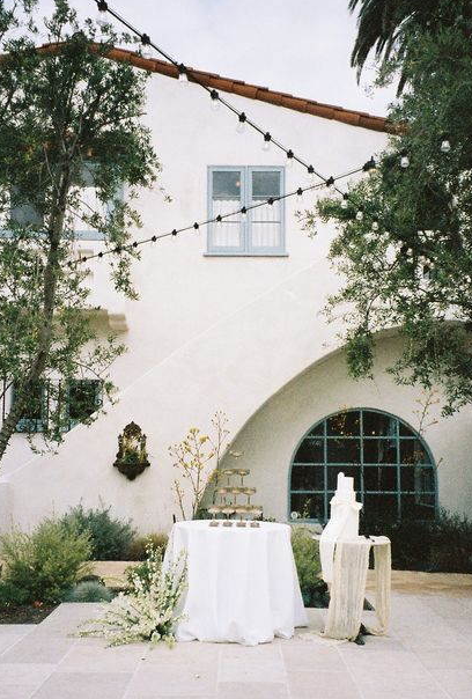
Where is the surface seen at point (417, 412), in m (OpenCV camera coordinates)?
(2.85, 0.99, 12.60)

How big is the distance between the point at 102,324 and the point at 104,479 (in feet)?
8.70

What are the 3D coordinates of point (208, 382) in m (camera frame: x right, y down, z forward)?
(-0.39, 0.48, 11.68)

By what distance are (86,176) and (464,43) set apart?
6.40m

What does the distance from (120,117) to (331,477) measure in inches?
272

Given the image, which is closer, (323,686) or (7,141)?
(323,686)

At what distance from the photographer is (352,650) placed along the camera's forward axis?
21.0ft

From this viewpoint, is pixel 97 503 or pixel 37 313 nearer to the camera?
pixel 37 313

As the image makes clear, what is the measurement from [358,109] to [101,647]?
1009 cm

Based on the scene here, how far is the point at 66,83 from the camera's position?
7865 millimetres

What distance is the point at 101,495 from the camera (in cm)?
1142

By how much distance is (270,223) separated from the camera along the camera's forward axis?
1342 centimetres

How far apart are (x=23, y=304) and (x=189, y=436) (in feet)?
14.2

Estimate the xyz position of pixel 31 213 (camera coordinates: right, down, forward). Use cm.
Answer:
(-241, -161, 958)

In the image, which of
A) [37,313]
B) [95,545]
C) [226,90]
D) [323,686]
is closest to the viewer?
[323,686]

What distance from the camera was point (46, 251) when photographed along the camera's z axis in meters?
7.91

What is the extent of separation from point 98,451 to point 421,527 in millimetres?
4783

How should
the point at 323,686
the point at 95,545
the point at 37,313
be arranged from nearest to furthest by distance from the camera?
the point at 323,686, the point at 37,313, the point at 95,545

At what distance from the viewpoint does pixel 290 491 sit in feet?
41.5

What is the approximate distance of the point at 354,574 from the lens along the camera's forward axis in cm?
663

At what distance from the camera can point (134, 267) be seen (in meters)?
13.2

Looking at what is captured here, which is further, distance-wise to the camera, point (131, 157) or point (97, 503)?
point (97, 503)

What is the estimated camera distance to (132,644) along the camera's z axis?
655cm
